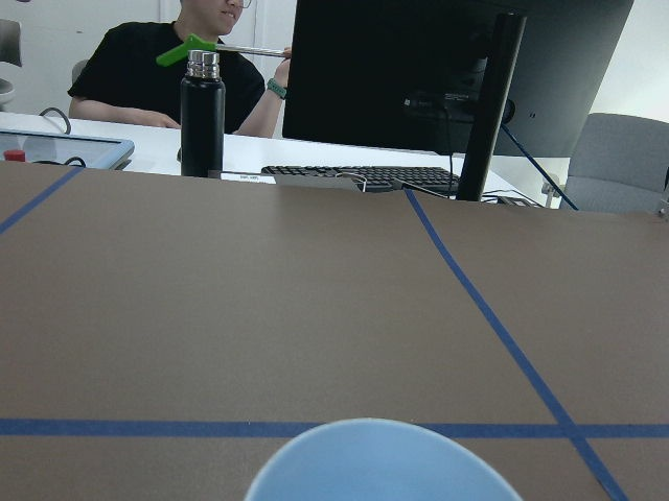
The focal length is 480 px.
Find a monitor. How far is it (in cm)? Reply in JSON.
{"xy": [370, 57], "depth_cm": 66.7}
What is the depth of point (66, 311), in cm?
31.7
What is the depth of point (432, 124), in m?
0.738
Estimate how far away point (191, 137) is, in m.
0.796
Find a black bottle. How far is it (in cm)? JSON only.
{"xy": [203, 89], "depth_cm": 76.3}
